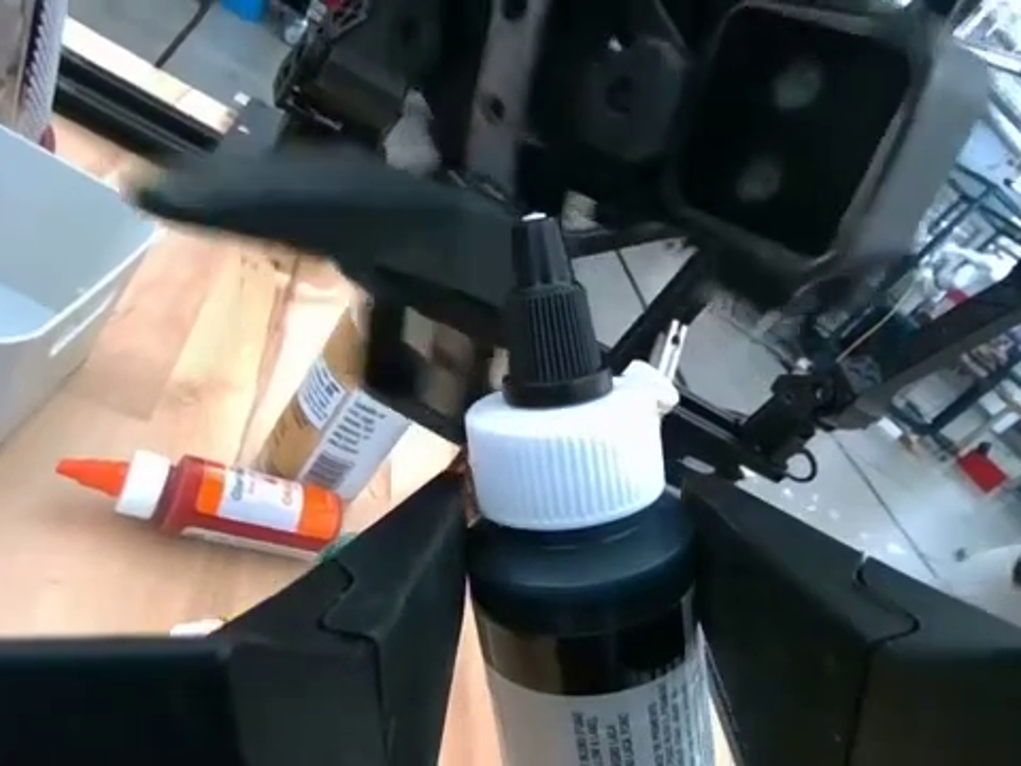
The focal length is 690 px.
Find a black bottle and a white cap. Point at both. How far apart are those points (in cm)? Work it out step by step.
Black bottle: pixel (579, 539), depth ≈ 8.8 cm
White cap: pixel (568, 467), depth ≈ 8.6 cm
Difference across the image ≈ 1.0 cm
Depth difference = 8.8 - 8.6 = 0.2 cm
Total distance = √(difference across the image² + depth difference²) = √(1.0² + 0.2²) = 1.0 cm
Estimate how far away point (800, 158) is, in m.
0.134
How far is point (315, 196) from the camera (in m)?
0.104
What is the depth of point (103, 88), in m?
0.536
